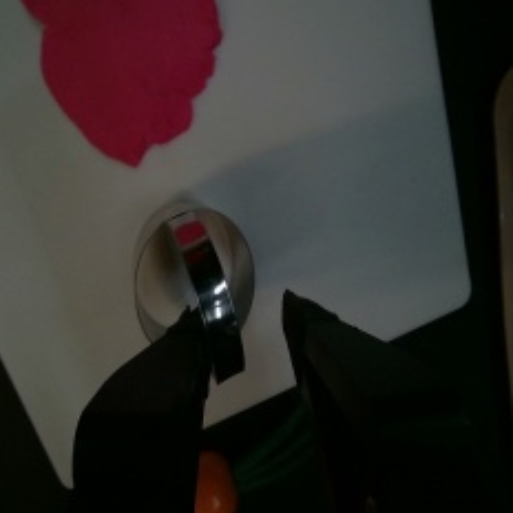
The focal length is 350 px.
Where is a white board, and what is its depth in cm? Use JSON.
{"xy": [368, 149], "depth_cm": 17.9}
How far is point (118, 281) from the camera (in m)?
0.185
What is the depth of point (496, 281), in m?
0.198
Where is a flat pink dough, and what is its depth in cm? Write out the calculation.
Position in the image: (138, 69)
Opposite edges: (45, 79), (206, 79)
Apparent size = 206 - 45 = 161 px
True size ≈ 7.7 cm
Depth = focal length · true size / apparent size = 350 · 7.7 / 161 = 16.7 cm
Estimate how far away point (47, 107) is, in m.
0.164
